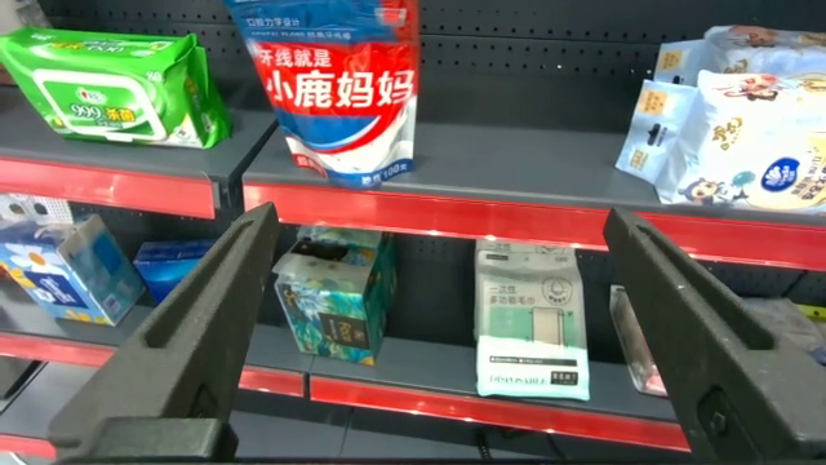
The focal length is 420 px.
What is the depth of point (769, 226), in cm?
38.7
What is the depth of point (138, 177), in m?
0.45
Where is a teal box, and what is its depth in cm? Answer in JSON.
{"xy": [65, 260], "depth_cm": 68.8}
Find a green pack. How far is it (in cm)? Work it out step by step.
Location: (119, 88)
Opposite edges: (112, 139), (117, 34)
Span in pixels = sqrt((117 - 112)^2 + (139 - 34)^2) = 105 px
Actual span ≈ 11.1 cm
Depth = focal length * actual span / span in pixels = 420 * 11.1 / 105 = 44.4 cm
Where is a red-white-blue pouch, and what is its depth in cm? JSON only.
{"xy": [333, 47], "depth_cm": 35.3}
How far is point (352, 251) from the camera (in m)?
0.65
